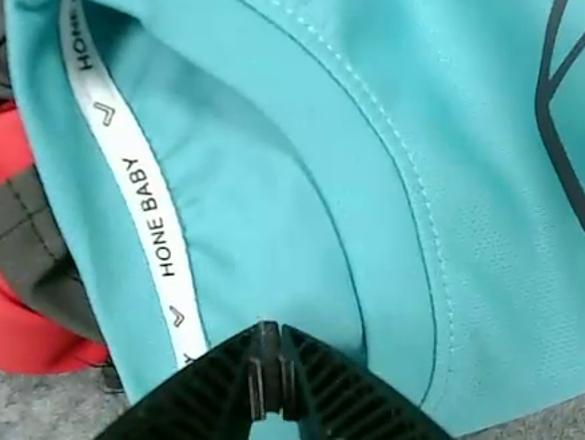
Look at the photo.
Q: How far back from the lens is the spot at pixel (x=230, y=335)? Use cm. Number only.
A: 16.4
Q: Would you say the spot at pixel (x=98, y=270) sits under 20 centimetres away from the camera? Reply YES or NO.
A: YES
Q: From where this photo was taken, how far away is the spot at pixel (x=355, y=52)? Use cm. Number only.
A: 15.2
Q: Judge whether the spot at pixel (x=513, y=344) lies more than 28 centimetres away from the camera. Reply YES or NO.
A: NO
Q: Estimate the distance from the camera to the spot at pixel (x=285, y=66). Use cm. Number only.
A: 14.9
